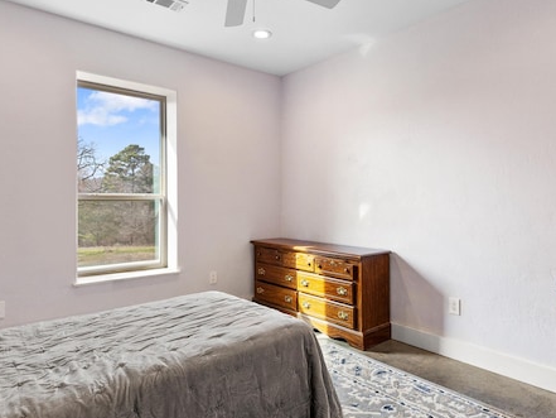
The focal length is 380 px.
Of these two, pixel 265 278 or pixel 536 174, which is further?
pixel 265 278

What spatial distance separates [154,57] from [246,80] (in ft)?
3.38

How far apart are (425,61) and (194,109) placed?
85.5 inches

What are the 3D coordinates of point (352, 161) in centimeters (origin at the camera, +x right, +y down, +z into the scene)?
(72, -47, 364)

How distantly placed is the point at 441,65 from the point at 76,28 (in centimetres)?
295

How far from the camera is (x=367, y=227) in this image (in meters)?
3.52

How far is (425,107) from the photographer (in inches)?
120

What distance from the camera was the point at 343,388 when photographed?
249 centimetres

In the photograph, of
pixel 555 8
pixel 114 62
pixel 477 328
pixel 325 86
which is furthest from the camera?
pixel 325 86

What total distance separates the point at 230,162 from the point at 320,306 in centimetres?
175

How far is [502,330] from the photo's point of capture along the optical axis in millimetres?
2629

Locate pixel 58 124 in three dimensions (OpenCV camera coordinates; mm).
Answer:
(-1743, -674, 3052)

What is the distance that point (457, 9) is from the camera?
282 centimetres

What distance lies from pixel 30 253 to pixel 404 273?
2.98m

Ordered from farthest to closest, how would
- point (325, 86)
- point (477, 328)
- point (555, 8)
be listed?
point (325, 86), point (477, 328), point (555, 8)

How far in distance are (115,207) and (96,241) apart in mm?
342

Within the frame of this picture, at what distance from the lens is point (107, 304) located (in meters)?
3.32

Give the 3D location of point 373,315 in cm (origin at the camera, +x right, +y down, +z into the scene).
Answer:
(80, 88, 317)

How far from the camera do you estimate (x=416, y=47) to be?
122 inches

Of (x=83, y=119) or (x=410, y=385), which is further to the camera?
(x=83, y=119)

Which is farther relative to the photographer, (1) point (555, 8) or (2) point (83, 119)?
(2) point (83, 119)

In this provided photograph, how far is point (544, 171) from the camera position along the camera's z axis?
241cm

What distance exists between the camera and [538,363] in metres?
2.45
